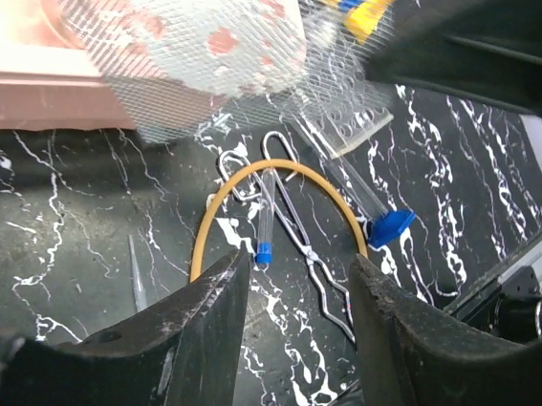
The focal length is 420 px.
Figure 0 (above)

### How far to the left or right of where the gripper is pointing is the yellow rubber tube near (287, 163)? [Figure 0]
Left by 13 millimetres

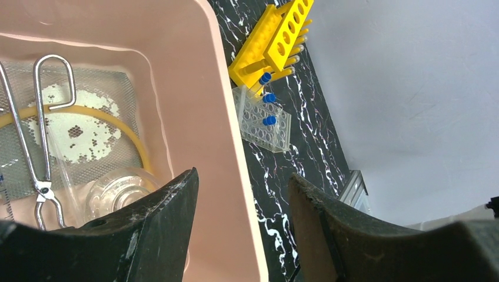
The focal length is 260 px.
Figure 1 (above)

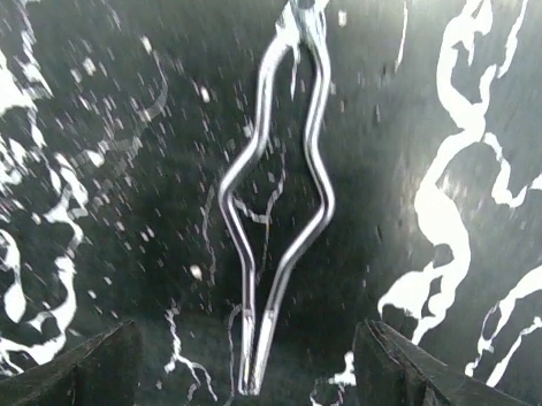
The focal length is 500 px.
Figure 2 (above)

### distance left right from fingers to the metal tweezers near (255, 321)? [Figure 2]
Right by 2 millimetres

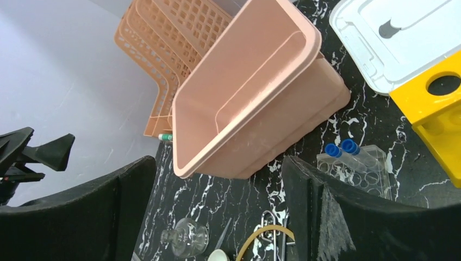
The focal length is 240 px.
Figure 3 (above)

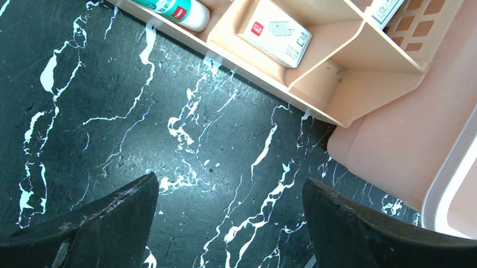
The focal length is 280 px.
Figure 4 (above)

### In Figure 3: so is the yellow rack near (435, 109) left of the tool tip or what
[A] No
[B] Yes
[A] No

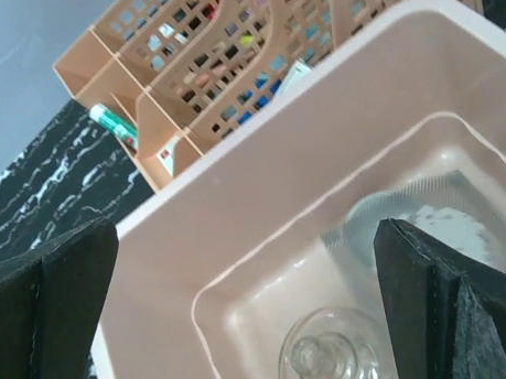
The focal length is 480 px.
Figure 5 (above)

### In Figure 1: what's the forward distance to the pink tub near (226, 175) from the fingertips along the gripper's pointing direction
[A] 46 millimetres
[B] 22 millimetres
[A] 46 millimetres

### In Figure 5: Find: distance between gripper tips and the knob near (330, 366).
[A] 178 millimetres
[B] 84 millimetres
[A] 178 millimetres

